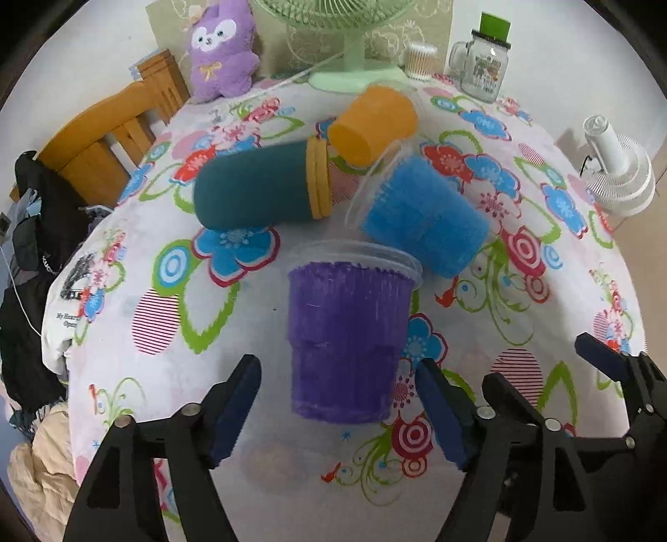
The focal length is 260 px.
The depth of the point at 482,287 is 17.9 cm.
The depth of the point at 543,389 is 14.2 cm.
The depth of the point at 458,335 is 16.6 cm.
The depth of the point at 452,468 is 12.8 cm.
The depth of the point at 475,371 is 15.4 cm.
The depth of the point at 214,379 is 16.1 cm.
The point at 458,335 and the point at 475,371 are 2.9 cm apart.
